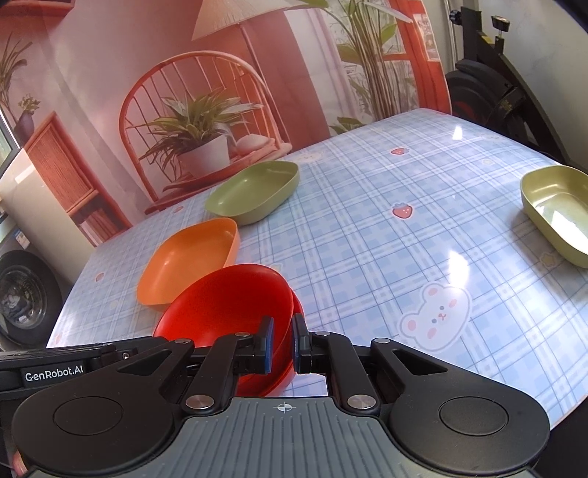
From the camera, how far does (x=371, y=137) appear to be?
467 millimetres

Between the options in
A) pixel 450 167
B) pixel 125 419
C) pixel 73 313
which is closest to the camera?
pixel 125 419

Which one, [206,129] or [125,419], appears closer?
[125,419]

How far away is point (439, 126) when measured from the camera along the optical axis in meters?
0.411

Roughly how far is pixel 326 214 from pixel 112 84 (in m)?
0.637

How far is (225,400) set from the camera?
2.29 inches

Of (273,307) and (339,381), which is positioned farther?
(273,307)

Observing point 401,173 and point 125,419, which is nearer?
point 125,419

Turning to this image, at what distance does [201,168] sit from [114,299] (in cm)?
43.3

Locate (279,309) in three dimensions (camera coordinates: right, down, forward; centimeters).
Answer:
(-0.1, 3.4, 17.4)

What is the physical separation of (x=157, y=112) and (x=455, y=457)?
0.760m

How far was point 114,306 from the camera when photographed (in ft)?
1.263

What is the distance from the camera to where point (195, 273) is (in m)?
0.352

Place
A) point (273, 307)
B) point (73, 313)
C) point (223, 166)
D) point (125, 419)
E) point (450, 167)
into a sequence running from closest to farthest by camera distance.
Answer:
point (125, 419), point (273, 307), point (450, 167), point (73, 313), point (223, 166)

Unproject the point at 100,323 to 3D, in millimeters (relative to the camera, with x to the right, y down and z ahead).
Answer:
(-292, 108, 366)

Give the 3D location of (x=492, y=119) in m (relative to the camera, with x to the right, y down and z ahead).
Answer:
(0.583, -0.380, 0.518)

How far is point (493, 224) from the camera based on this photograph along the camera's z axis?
22.7 centimetres

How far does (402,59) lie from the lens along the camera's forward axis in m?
0.534

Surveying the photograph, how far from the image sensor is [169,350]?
0.271ft

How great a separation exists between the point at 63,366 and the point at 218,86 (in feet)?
2.126

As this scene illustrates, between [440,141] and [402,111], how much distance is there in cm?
35.2

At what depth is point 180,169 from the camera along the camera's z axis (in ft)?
2.265

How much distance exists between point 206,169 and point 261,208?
412 millimetres
